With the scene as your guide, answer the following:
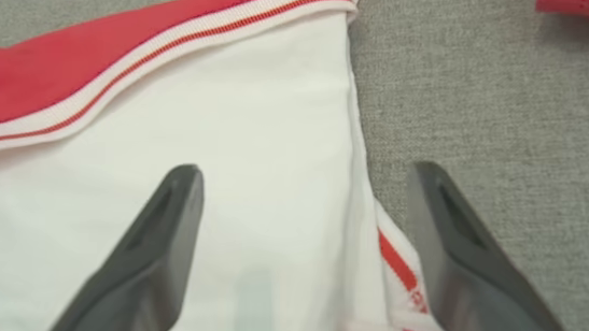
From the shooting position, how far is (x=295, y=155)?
0.465ft

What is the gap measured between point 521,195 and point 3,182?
5.62 inches

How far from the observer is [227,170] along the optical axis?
0.14 metres

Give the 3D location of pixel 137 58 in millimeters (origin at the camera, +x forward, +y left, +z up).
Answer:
(166, 50, 34)

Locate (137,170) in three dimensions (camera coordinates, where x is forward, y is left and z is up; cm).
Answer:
(14.7, 4.3, -0.1)

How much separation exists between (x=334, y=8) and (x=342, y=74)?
0.02 m

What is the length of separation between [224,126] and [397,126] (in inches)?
1.98

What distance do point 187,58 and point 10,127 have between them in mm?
58

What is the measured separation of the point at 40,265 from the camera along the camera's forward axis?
13.5cm

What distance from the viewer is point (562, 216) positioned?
0.13 metres

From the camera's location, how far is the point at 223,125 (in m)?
0.15

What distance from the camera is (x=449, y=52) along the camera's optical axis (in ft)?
0.54

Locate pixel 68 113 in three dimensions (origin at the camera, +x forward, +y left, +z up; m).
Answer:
(0.159, 0.069, 0.016)

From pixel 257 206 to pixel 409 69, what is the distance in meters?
0.07

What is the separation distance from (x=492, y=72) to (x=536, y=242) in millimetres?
54

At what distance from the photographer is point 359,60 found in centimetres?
17.2

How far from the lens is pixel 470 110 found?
0.499ft

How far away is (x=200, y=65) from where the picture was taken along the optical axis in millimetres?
163
